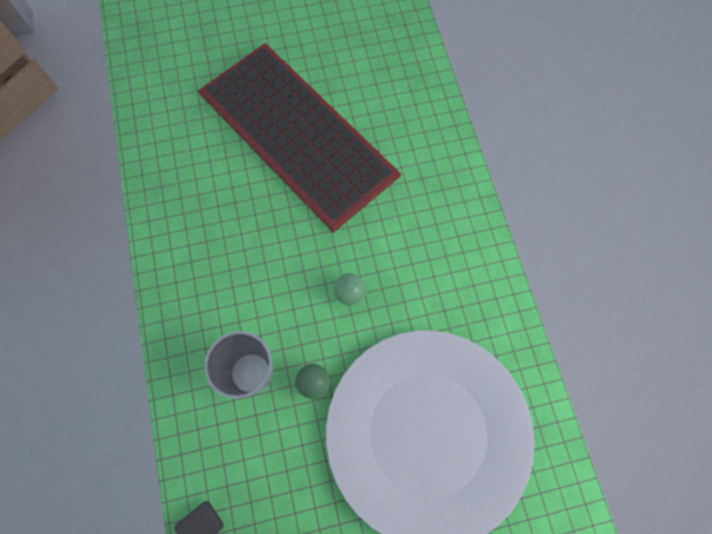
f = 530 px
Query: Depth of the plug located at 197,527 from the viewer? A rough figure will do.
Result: 60 centimetres
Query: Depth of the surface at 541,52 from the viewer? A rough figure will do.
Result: 199 centimetres
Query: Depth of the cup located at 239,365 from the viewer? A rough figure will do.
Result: 68 centimetres
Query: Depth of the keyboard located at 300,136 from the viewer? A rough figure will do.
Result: 76 centimetres
